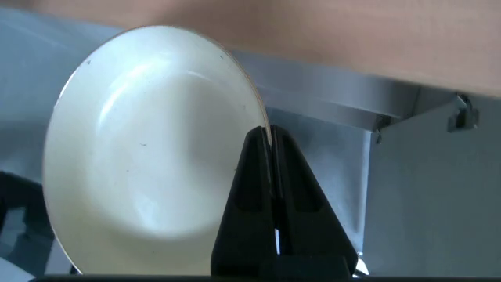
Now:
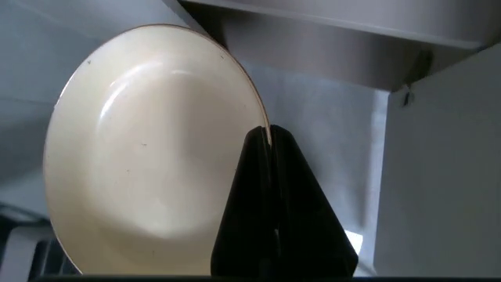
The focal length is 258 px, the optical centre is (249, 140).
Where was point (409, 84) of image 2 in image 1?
[379, 129]
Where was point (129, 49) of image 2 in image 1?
moved
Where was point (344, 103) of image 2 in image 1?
[341, 135]
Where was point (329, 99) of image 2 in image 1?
[330, 132]
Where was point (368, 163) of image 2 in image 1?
[360, 181]
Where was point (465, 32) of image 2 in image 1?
[391, 110]
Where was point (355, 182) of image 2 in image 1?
[350, 195]
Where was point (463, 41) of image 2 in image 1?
[390, 114]
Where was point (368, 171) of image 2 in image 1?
[360, 187]
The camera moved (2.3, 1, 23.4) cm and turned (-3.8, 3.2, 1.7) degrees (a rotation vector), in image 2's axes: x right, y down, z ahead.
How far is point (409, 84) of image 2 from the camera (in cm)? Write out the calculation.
In image 1: (379, 129)
Lens distortion: small
Corrected for the turn = (379, 129) rotated by (3.8, -3.2, -1.7) degrees = (361, 109)
Shift in x = 361 - 409 = -48 px
Pixels from centre = 361 - 249 = 112 px
Depth = (focal length * move right - pixels from centre * move ahead) / shift = (258 * 2.3 - 112 * 23.4) / (-48) = (593.4 - 2620.8) / (-48) = -2027.4 / (-48) = 42.2 cm
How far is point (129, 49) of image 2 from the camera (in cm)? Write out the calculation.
In image 1: it moved, so can't triangulate
Depth: about 14.4 cm
